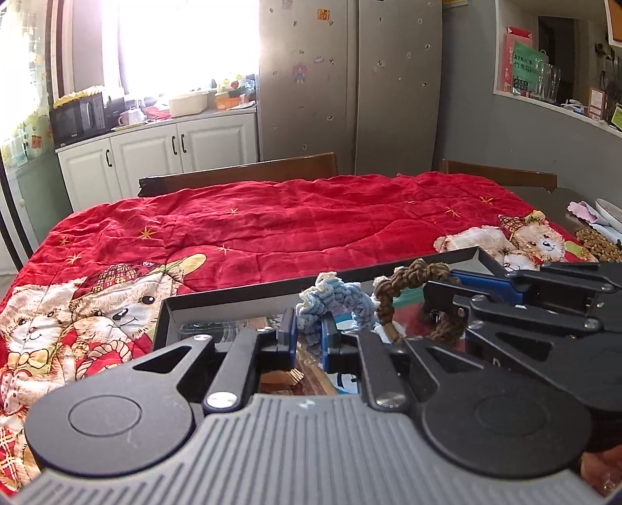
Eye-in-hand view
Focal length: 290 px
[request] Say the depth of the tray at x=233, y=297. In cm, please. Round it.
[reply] Roughly 23 cm
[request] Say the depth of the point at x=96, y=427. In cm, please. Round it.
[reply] Roughly 4 cm
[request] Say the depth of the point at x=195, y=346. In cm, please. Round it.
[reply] Roughly 9 cm
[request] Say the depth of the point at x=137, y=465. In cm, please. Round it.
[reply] Roughly 3 cm
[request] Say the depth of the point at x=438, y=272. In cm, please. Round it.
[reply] Roughly 17 cm
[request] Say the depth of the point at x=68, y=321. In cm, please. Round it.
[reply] Roughly 23 cm
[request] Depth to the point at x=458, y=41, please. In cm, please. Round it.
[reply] Roughly 105 cm
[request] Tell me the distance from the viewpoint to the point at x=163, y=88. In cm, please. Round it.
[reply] Roughly 164 cm
